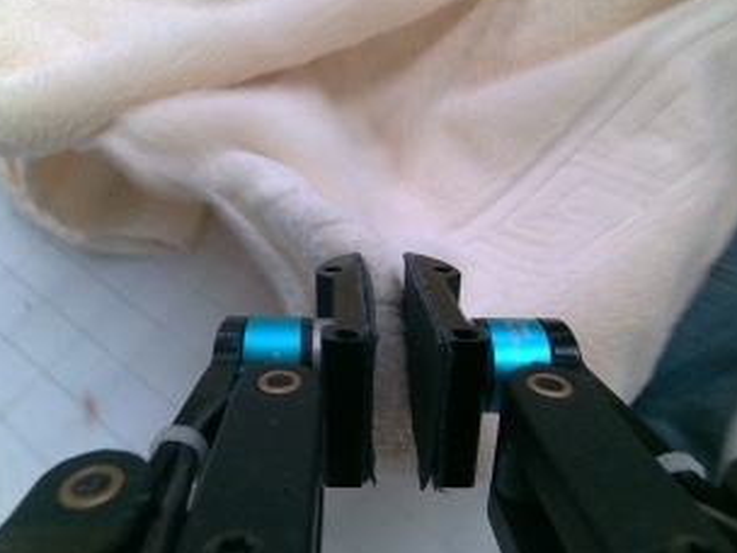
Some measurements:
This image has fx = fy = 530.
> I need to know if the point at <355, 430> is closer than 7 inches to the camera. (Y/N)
Y
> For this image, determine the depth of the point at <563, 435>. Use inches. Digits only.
2.5
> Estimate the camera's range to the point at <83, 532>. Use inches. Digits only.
1.9
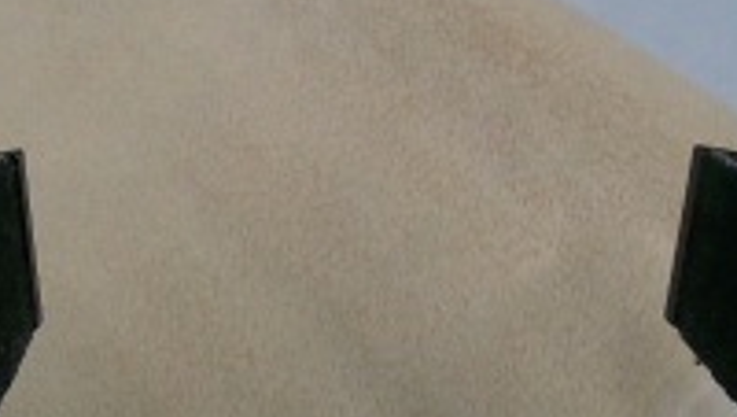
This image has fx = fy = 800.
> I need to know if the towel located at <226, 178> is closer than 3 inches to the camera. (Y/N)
N
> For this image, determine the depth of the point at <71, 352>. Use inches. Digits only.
5.8
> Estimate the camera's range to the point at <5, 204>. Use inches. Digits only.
3.5
